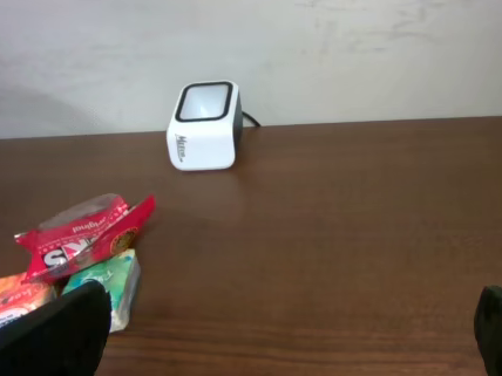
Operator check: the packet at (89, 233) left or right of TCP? left
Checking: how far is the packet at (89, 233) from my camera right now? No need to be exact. approx. 34 centimeters
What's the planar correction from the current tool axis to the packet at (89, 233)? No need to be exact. left by 18 centimeters; down by 13 centimeters
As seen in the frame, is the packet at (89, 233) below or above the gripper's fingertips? above
